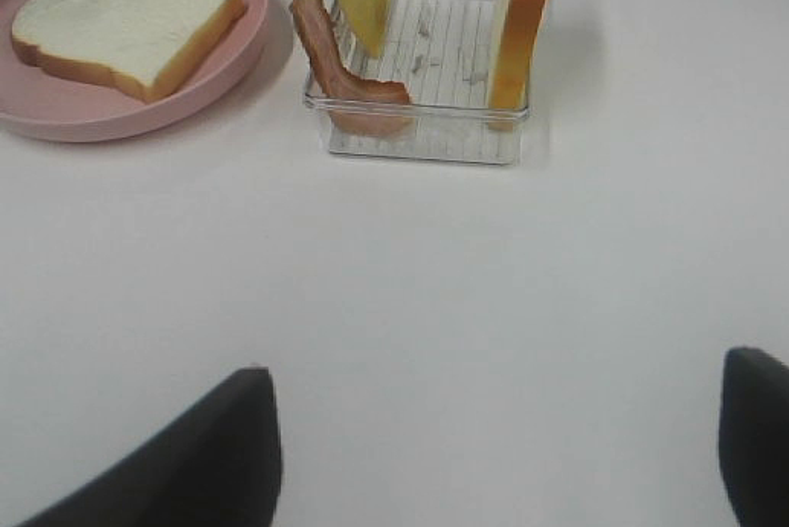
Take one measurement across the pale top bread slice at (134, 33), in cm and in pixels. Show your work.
Physical span ≈ 13.3 cm
Edges: (19, 11), (211, 49)
Apparent span = √((211 - 19)² + (49 - 11)²) = 196 px
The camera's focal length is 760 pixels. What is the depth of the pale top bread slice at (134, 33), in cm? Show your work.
Depth = focal length × physical span / apparent span = 760 × 13.3 / 196 = 51.6 cm
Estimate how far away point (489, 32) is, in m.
0.56
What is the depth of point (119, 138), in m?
0.48
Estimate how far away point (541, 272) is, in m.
0.42
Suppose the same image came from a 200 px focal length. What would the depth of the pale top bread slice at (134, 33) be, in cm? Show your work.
Depth = focal length × physical span / apparent span = 200 × 13.3 / 196 = 13.6 cm
